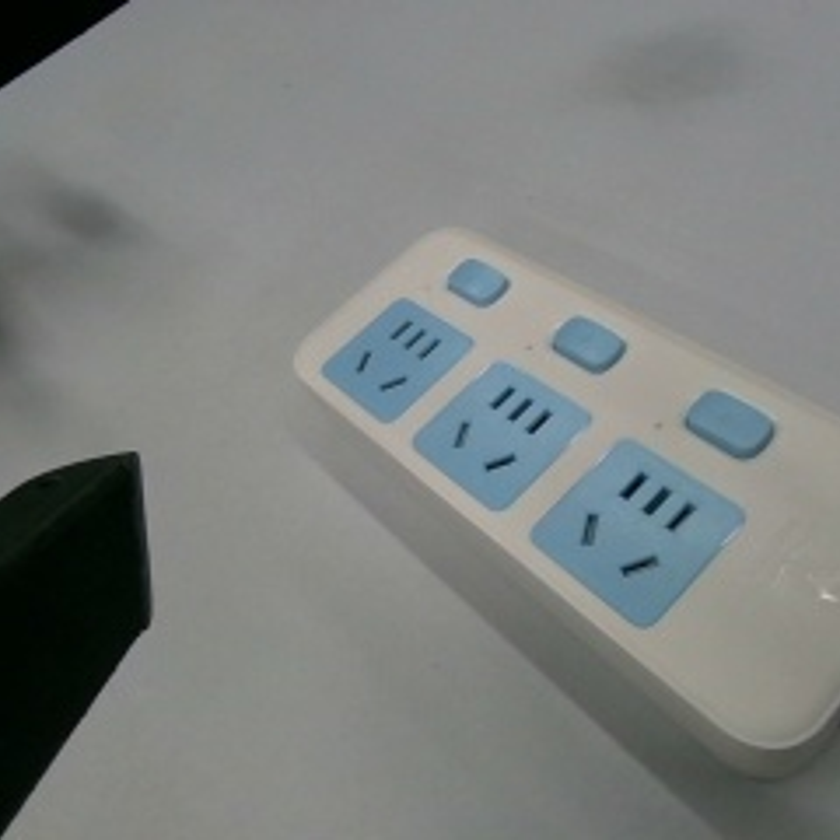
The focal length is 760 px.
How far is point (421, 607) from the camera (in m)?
0.201
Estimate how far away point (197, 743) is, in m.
0.199
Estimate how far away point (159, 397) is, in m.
0.282
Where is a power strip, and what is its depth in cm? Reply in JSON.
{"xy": [663, 491], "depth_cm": 16.7}
